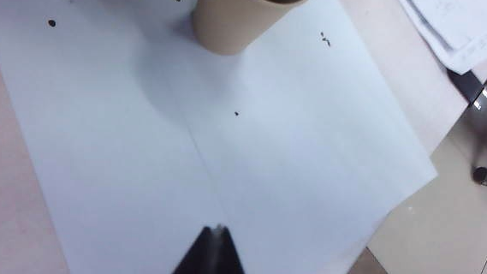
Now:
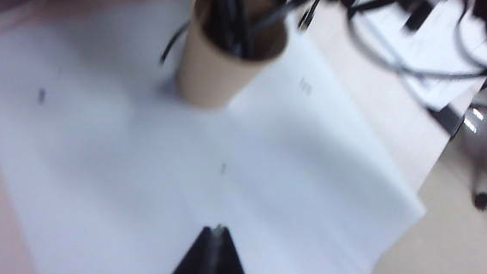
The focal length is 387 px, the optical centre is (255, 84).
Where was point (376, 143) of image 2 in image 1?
[393, 103]
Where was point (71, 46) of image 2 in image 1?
out of view
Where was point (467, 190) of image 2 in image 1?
[468, 165]
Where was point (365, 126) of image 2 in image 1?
[383, 85]
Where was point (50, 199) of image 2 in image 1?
[59, 130]
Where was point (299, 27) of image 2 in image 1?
out of view
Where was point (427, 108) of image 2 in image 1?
[449, 71]
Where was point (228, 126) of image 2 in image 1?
[243, 73]
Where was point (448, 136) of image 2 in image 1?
[466, 102]
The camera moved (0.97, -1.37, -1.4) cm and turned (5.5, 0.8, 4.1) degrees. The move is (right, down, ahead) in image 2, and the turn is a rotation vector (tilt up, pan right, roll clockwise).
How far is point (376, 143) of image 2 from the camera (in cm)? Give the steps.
Match in image 1: (393, 103)
Lens distortion: small
Corrected for the turn = (393, 103) rotated by (-5.5, -0.8, -4.1) degrees = (390, 131)
Parallax in x = 390 - 376 = 14 px
Pixels from centre = 390 - 255 = 135 px
Depth = (focal length · move right - pixels from centre · move ahead) / parallax = (387 · 0.97 - 135 · (-1.4)) / 14 = (375.39 - (-189)) / 14 = 564.39 / 14 = 40.3 cm
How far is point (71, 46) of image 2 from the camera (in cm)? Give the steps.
Match in image 1: out of view, so can't triangulate
Estimated depth ≈ 31.6 cm
